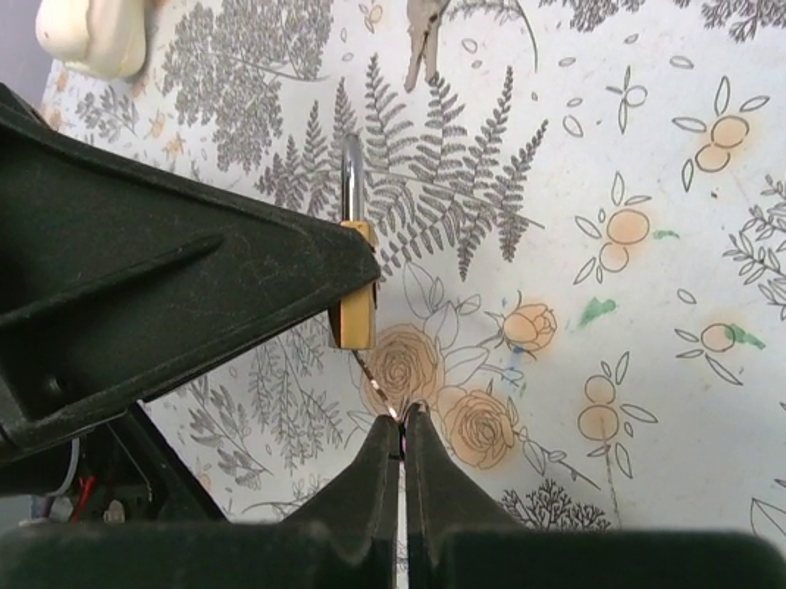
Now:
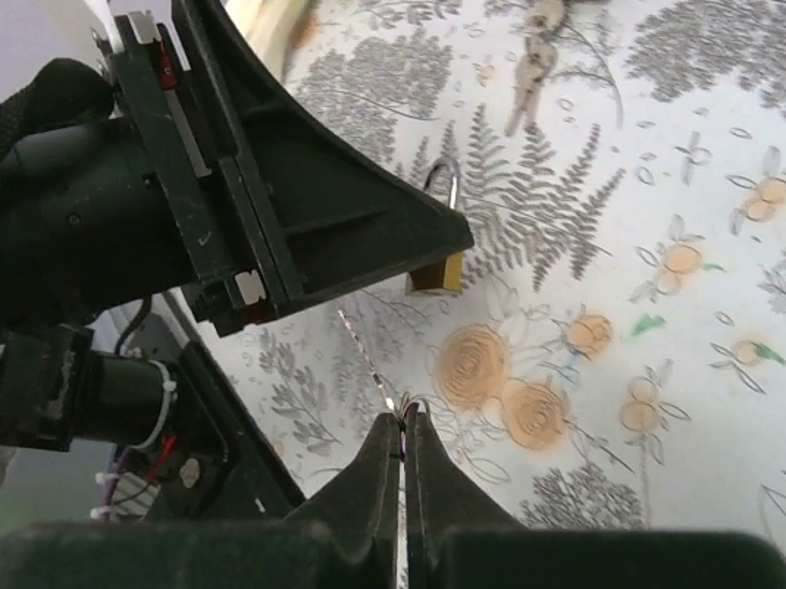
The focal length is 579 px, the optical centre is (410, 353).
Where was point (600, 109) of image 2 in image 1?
[510, 47]
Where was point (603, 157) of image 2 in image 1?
[521, 108]
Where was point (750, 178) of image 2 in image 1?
[698, 118]
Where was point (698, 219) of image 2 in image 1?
[642, 175]
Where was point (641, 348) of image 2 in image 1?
[592, 340]
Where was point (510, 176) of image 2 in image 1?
[417, 141]
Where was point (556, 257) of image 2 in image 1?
[481, 236]
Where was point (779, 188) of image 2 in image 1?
[735, 129]
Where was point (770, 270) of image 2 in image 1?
[734, 233]
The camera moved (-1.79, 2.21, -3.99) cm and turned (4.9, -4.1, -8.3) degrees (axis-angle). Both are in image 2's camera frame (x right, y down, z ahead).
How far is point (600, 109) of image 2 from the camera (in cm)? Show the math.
In image 1: (510, 47)
Lens distortion: small
Corrected for the turn = (510, 47) rotated by (-4.9, 4.1, 8.3) degrees = (587, 123)
Shift in y = 123 − 109 = 14 px
Pixels from centre = 123 − 353 = -230 px
Depth = (focal length × move down − pixels from centre × move ahead) ÷ shift = (579 × 2.21 − (-230) × (-3.99)) ÷ 14 = (1279.59 − 917.7) ÷ 14 = 361.89 ÷ 14 = 25.8 cm
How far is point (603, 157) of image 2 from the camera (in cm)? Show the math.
In image 1: (521, 108)
Lens distortion: small
Corrected for the turn = (521, 108) rotated by (-4.9, 4.1, 8.3) degrees = (591, 182)
Shift in y = 182 − 157 = 25 px
Pixels from centre = 182 − 353 = -171 px
Depth = (focal length × move down − pixels from centre × move ahead) ÷ shift = (579 × 2.21 − (-171) × (-3.99)) ÷ 25 = (1279.59 − 682.29) ÷ 25 = 597.3 ÷ 25 = 23.9 cm
